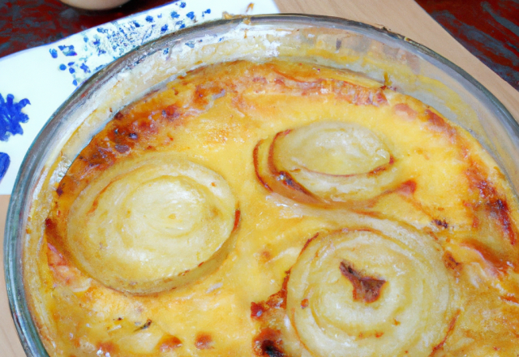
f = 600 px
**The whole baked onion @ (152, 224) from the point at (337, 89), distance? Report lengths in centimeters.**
I'd say 9.8 cm.

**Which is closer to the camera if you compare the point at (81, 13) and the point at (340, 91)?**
The point at (340, 91), I think.

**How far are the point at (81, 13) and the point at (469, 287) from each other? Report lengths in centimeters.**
My estimate is 24.6 cm.

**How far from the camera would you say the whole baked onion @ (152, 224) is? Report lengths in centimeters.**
25.1 cm from the camera.

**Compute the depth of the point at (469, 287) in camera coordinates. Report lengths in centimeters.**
The camera is 24.6 cm from the point at (469, 287).

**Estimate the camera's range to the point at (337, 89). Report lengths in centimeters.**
That's 25.8 cm.

